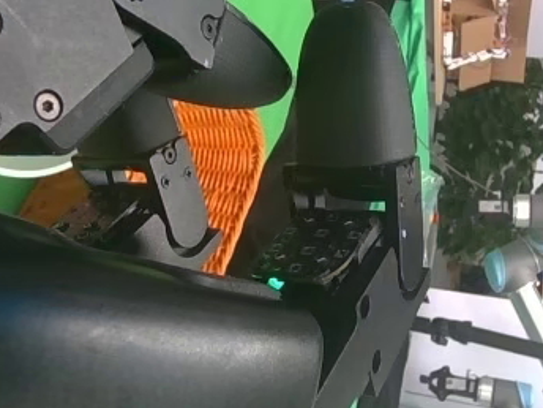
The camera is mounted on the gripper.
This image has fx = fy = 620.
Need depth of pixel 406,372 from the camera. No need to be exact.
Close to 5ft.
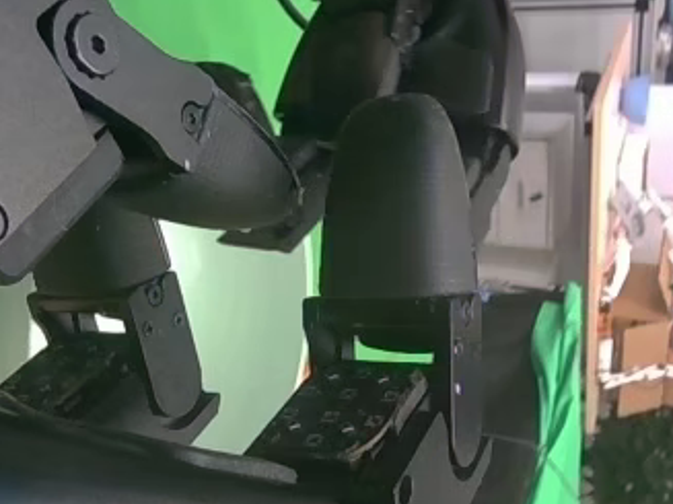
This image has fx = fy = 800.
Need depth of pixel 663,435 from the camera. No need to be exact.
Close to 14ft.
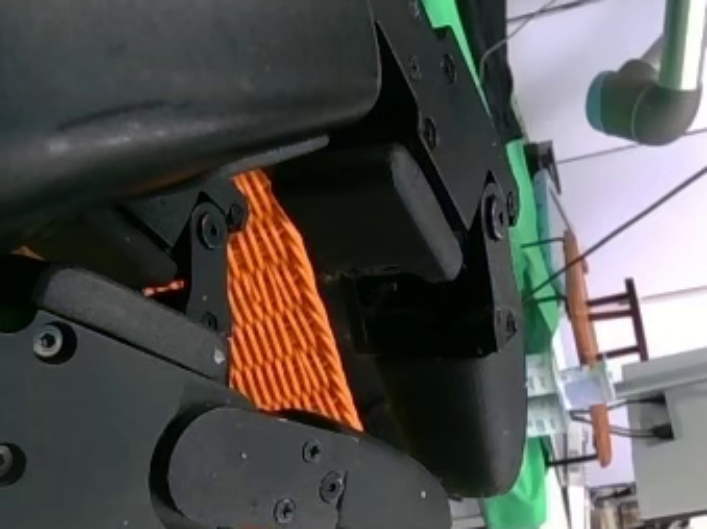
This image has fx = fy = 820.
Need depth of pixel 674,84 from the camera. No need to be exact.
Close to 4ft.
